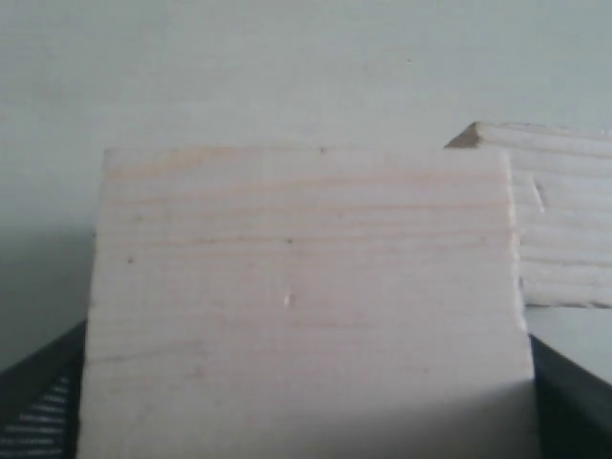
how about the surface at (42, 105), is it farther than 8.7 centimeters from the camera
Yes
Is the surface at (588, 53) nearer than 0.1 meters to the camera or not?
No
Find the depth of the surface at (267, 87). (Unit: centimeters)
~17.8 centimeters
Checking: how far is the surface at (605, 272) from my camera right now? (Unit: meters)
~0.125 meters
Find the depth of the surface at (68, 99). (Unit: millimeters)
~172 millimeters
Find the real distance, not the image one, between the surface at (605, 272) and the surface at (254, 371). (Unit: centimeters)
~10.3 centimeters
